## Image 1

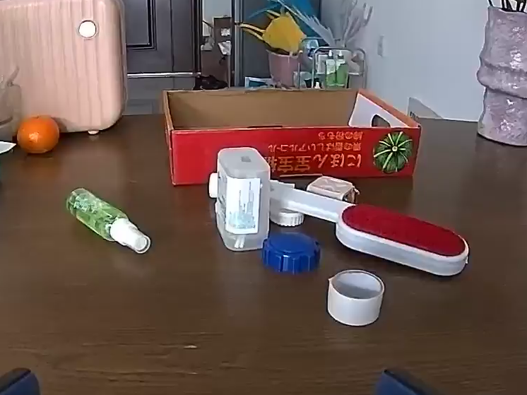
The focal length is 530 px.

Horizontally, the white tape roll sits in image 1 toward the right.
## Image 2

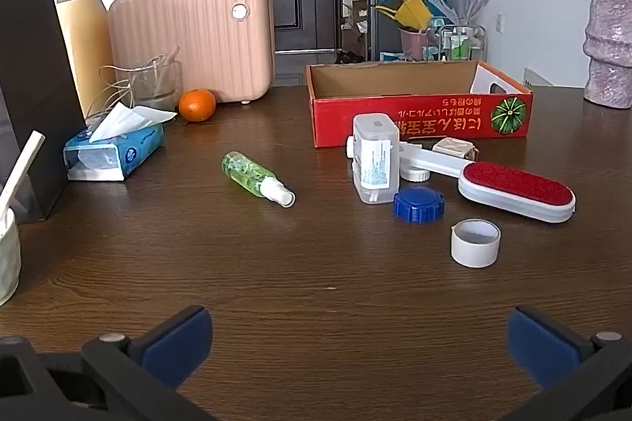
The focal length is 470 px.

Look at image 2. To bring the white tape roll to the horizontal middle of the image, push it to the left.
